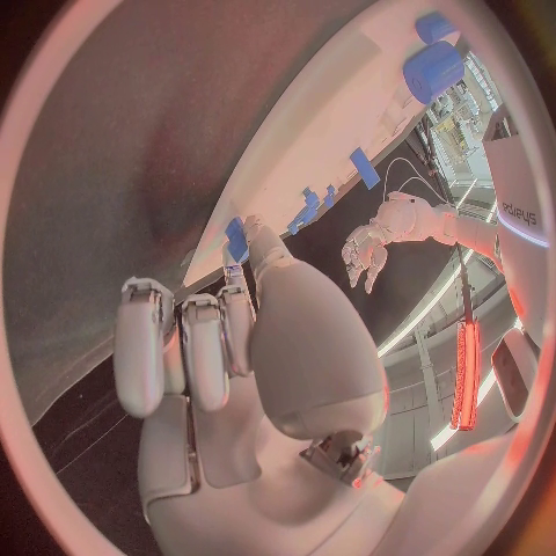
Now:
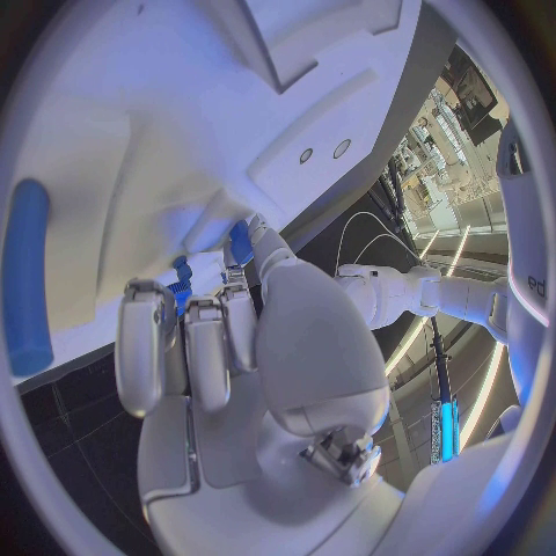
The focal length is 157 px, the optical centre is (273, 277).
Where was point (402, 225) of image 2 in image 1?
[435, 169]
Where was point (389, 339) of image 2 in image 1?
[424, 279]
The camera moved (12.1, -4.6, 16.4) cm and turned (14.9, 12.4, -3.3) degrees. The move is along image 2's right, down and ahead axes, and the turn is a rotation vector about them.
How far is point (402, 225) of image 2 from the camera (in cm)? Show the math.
In image 1: (435, 169)
Lens distortion: too large to triangulate
Depth by eye ≈ 53.2 cm
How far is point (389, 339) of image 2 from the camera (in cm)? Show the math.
In image 1: (424, 279)
Lens distortion: too large to triangulate
Depth by eye ≈ 108.4 cm
